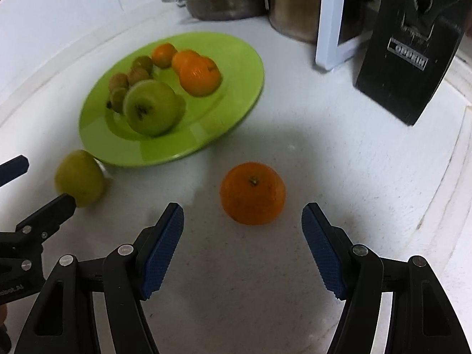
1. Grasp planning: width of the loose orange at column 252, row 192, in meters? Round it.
To fit around the loose orange at column 252, row 192, the fingers should spread 0.04 m.
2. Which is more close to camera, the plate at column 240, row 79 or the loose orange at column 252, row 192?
When the plate at column 240, row 79 and the loose orange at column 252, row 192 are compared by distance to the camera, the closer is the loose orange.
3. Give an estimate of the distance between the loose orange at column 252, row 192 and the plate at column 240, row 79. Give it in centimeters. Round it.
A string stretched from the loose orange at column 252, row 192 to the plate at column 240, row 79 would measure 13 cm.
